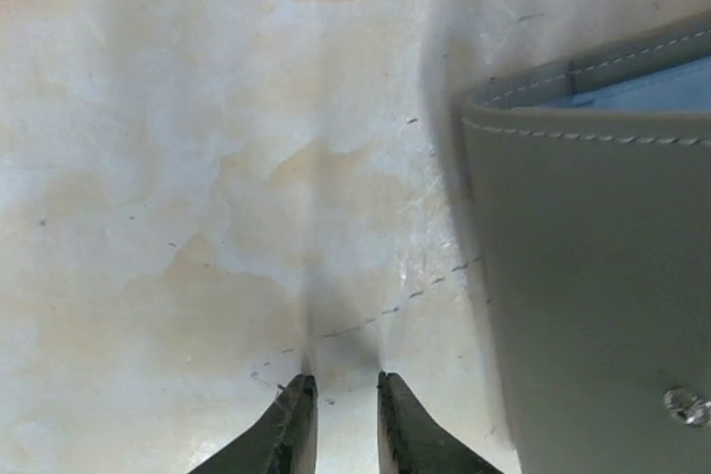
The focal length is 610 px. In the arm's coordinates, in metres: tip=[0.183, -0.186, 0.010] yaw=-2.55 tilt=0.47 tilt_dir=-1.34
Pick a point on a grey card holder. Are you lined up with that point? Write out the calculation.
Grey card holder: pixel (700, 211)
Going straight down, the gripper lands at: (342, 381)
Error right in the picture ~ 0.045 m
Error up in the picture ~ 0.056 m
Picture right, in the arm's axes = (cos(yaw), sin(yaw)) = (cos(-2.55), sin(-2.55)) = (-0.830, -0.558)
Picture up, in the arm's axes = (-sin(yaw), cos(yaw)) = (0.558, -0.830)
Move = error right * picture right + error up * picture up = 0.045 * (-0.830, -0.558) + 0.056 * (0.558, -0.830) = (-0.006, -0.072) m
Target = tip + move = (0.183, -0.186) + (-0.006, -0.072) = (0.177, -0.258) m
Length of the move = sqrt((-0.006)**2 + (-0.072)**2) = 0.072 m
Lined up (within 0.02 m)? 0.072 >= 0.02, so no
